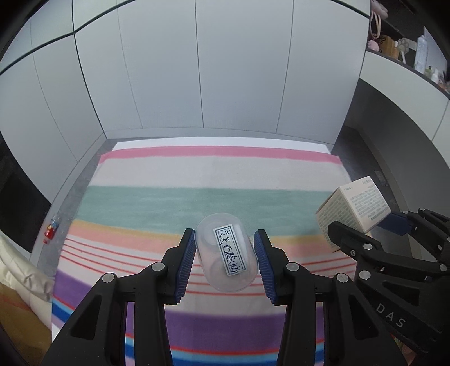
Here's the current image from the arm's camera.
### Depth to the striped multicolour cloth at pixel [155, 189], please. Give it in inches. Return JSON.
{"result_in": 11.4}

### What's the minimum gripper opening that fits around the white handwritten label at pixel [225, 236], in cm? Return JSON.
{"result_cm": 1.3}

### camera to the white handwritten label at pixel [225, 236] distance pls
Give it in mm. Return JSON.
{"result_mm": 113}

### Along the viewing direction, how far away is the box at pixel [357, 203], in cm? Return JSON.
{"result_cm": 10.6}

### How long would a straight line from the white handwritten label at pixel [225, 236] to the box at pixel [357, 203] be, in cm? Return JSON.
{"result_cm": 10.6}

